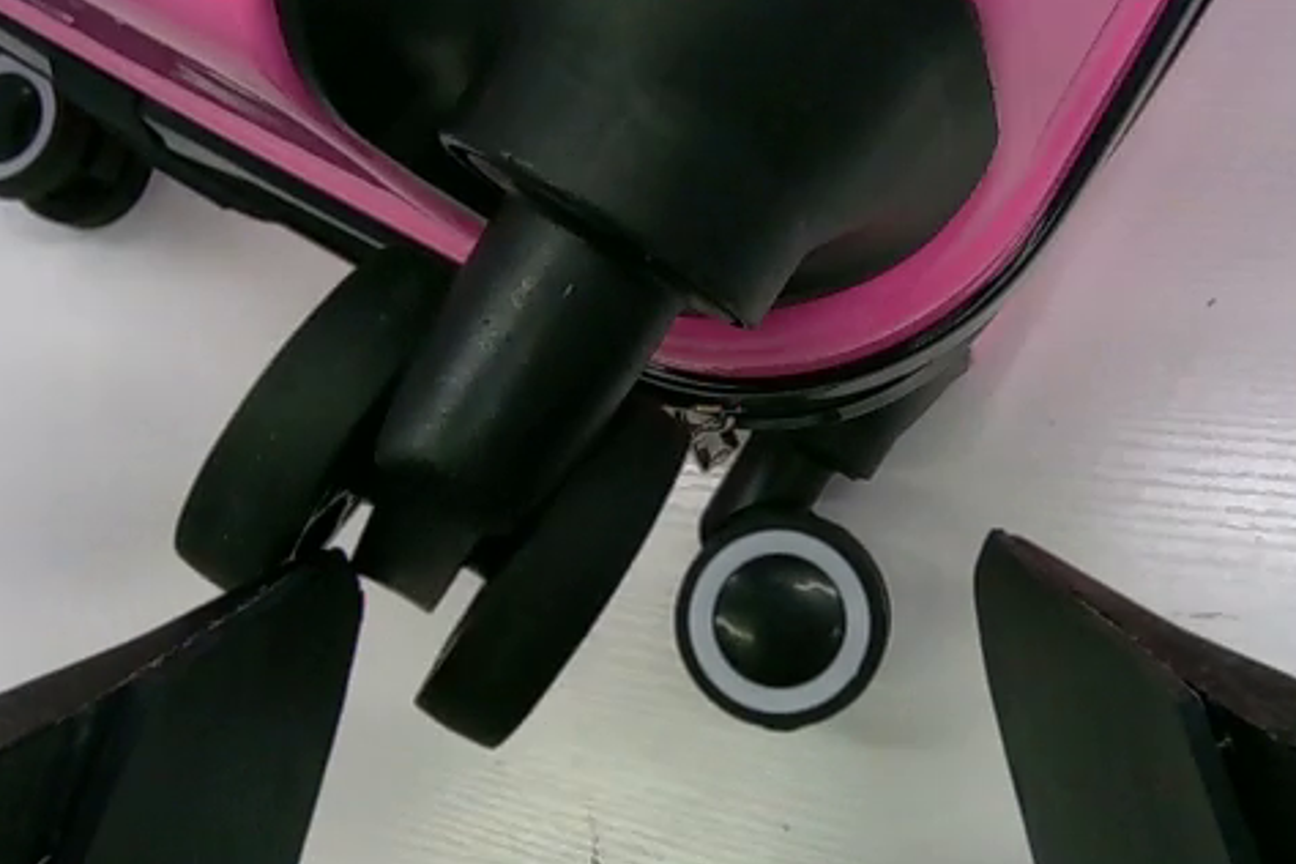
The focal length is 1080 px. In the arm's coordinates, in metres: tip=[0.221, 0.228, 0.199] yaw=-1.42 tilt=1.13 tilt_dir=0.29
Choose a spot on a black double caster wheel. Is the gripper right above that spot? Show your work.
Black double caster wheel: at (6, 132)
Going straight down, the gripper lands at: (661, 563)
Gap right in the picture ~ -0.297 m
Gap up in the picture ~ 0.183 m
Picture right, in the arm's axes = (cos(yaw), sin(yaw)) = (cos(-1.42), sin(-1.42)) = (0.150, -0.989)
Picture up, in the arm's axes = (-sin(yaw), cos(yaw)) = (0.989, 0.150)
Move = gap right * picture right + gap up * picture up = -0.297 * (0.150, -0.989) + 0.183 * (0.989, 0.150) = (0.136, 0.321) m
Goal = tip + move = (0.221, 0.228) + (0.136, 0.321) = (0.357, 0.549) m
Length of the move = sqrt(0.136**2 + 0.321**2) = 0.349 m
Lined up (within 0.02 m)? 0.349 >= 0.02, so no
